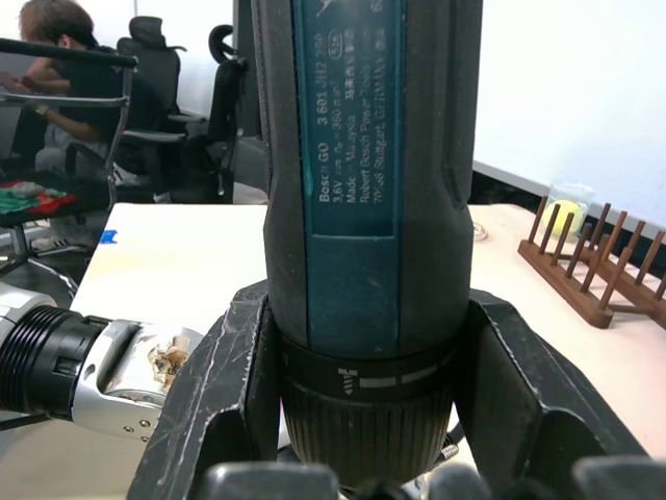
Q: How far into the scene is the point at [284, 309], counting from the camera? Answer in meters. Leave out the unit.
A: 0.070
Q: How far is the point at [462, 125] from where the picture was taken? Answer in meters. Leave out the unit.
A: 0.063
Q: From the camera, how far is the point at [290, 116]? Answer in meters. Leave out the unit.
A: 0.061
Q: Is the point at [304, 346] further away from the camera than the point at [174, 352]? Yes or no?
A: No
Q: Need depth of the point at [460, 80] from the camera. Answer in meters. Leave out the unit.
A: 0.061
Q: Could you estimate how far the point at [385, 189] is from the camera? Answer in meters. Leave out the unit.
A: 0.060
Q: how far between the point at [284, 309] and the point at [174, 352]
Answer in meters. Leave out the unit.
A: 0.177
